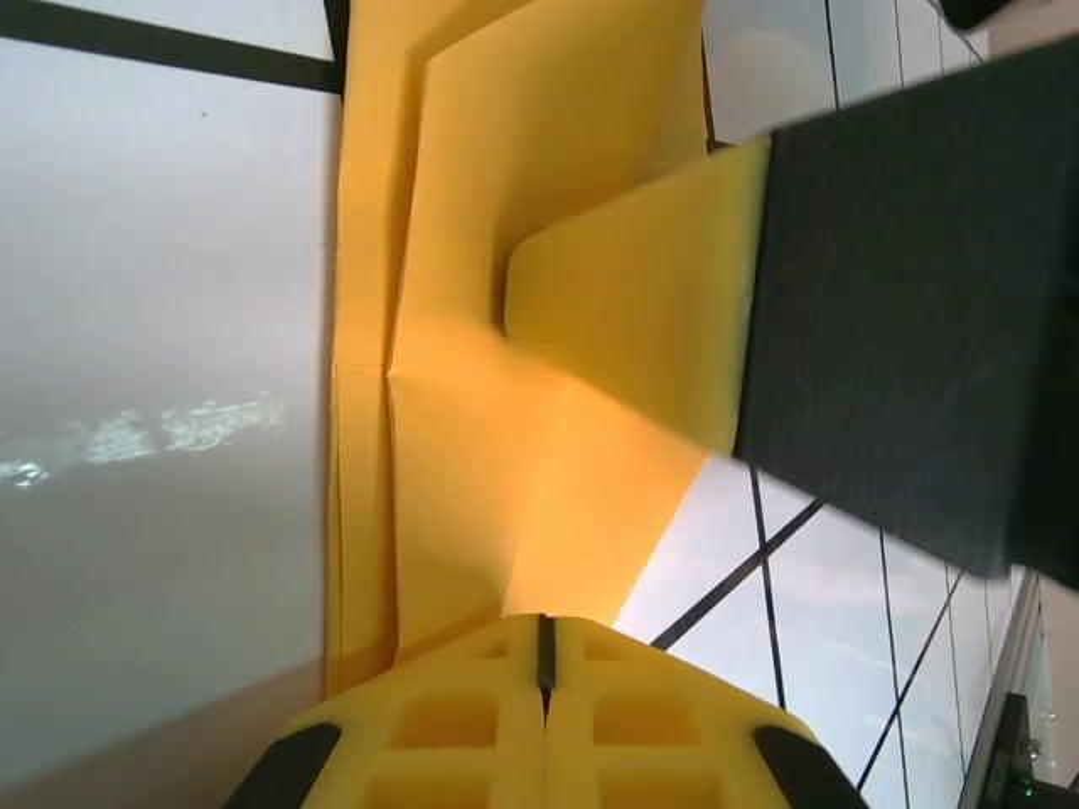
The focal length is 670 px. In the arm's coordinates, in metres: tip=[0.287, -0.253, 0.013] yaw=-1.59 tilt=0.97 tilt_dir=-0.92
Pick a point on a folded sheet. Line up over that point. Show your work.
Folded sheet: at (456, 253)
Where the gripper would land: (501, 640)
Offset right in the image ≈ -0.012 m
Offset up in the image ≈ 0.056 m
Image right, in the arm's axes = (cos(yaw), sin(yaw)) = (cos(-1.59), sin(-1.59)) = (-0.019, -1.000)
Image up, in the arm's axes = (-sin(yaw), cos(yaw)) = (1.000, -0.019)
Move = offset right × image right + offset up × image up = -0.012 × (-0.019, -1.000) + 0.056 × (1.000, -0.019) = (0.056, 0.011) m
New position = tip + move = (0.287, -0.253) + (0.056, 0.011) = (0.343, -0.242) m
Distance to move = √(0.056² + 0.011²) = 0.057 m
Already lined up (within 0.02 m)? 0.057 ≥ 0.02, so no
